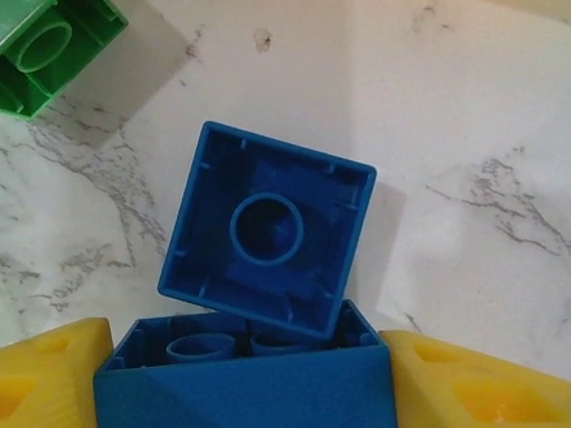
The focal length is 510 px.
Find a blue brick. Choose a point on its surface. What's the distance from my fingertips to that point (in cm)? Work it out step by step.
Where the fingertips would meet: pixel (247, 354), depth ≈ 9.3 cm
Blue brick: pixel (245, 400), depth ≈ 7.7 cm
Forward = object depth - fingertip depth = 7.7 - 9.3 = -1.6 cm
Right of the fingertips ≈ 0.0 cm
Down from the fingertips ≈ 0.1 cm
Straight-line distance = √(forward² + right² + down²) = √((-1.6)² + 0.0² + 0.1²) = 1.6 cm
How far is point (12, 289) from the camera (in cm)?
11.3
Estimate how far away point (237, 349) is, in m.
0.095
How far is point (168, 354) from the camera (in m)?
0.087
